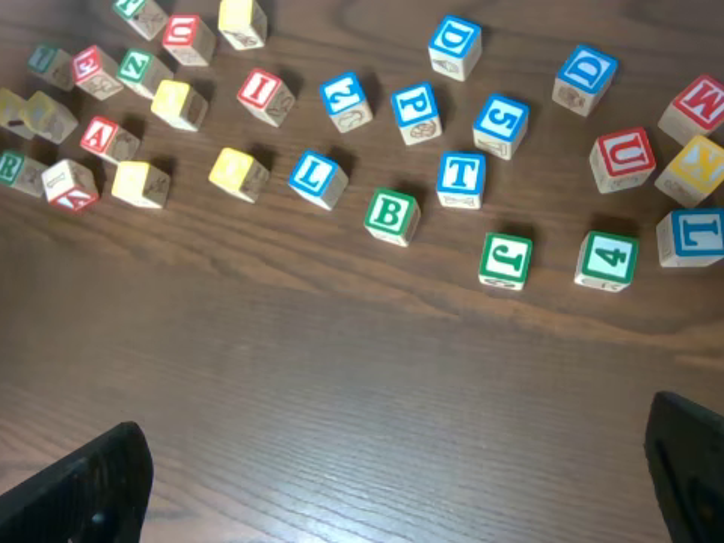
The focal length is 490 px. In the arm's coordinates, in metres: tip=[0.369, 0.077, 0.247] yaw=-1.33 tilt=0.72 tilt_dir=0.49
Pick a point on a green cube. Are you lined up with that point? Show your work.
Green cube: at (509, 249)
Where the gripper would land if it went straight down: (460, 414)
Error right in the image ~ 0.037 m
Error up in the image ~ 0.105 m
Image right, in the arm's axes = (cos(yaw), sin(yaw)) = (cos(-1.33), sin(-1.33)) = (0.238, -0.971)
Image up, in the arm's axes = (-sin(yaw), cos(yaw)) = (0.971, 0.238)
Move = error right * image right + error up * image up = 0.037 * (0.238, -0.971) + 0.105 * (0.971, 0.238) = (0.111, -0.011) m
Target = tip + move = (0.369, 0.077) + (0.111, -0.011) = (0.480, 0.066) m
Distance to move = sqrt(0.111**2 + (-0.011)**2) = 0.112 m
Lined up (within 0.02 m)? 0.112 >= 0.02, so no
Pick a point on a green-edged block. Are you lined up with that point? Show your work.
Green-edged block: at (391, 216)
Where the gripper would land if it went straight down: (460, 414)
Error right in the image ~ -0.041 m
Error up in the image ~ 0.134 m
Image right, in the arm's axes = (cos(yaw), sin(yaw)) = (cos(-1.33), sin(-1.33)) = (0.238, -0.971)
Image up, in the arm's axes = (-sin(yaw), cos(yaw)) = (0.971, 0.238)
Move = error right * image right + error up * image up = -0.041 * (0.238, -0.971) + 0.134 * (0.971, 0.238) = (0.120, 0.072) m
Target = tip + move = (0.369, 0.077) + (0.120, 0.072) = (0.489, 0.149) m
Distance to move = sqrt(0.120**2 + 0.072**2) = 0.140 m
Lined up (within 0.02 m)? 0.140 >= 0.02, so no
